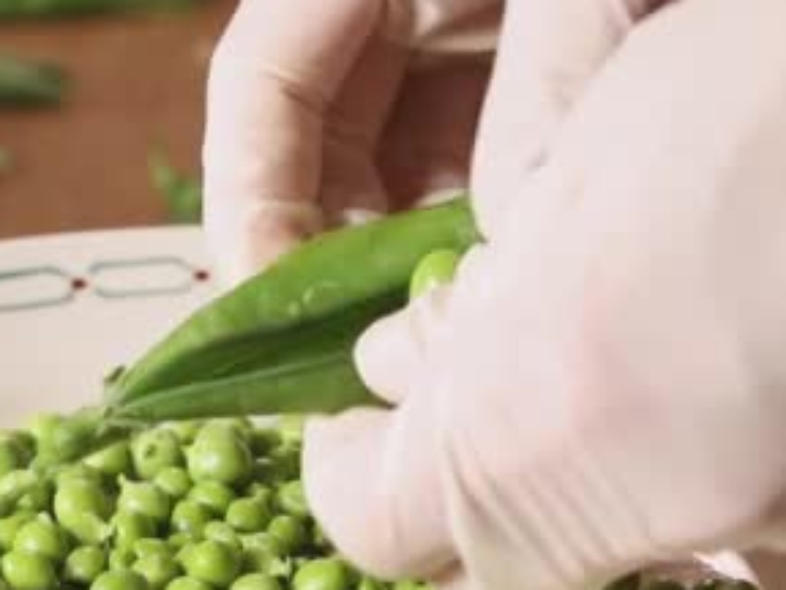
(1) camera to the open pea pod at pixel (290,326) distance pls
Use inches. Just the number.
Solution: 18.7
